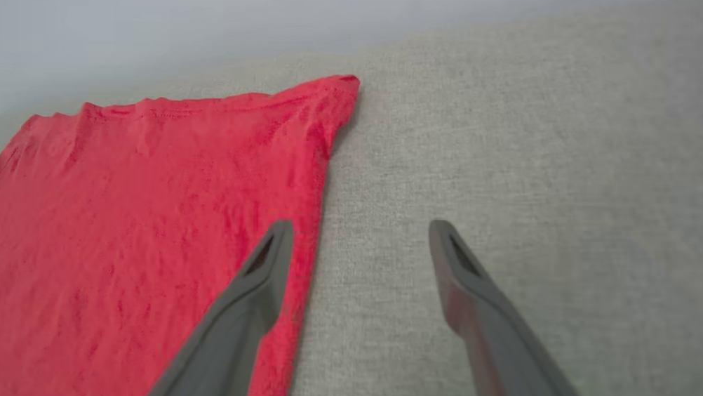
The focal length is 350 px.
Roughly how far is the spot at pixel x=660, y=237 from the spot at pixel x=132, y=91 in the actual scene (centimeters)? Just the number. 42.2
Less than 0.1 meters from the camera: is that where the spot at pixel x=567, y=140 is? no
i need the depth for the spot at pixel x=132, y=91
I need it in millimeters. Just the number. 334
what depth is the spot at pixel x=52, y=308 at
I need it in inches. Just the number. 8.6
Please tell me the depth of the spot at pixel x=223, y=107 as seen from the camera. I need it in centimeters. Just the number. 27.2
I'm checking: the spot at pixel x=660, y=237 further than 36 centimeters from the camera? no
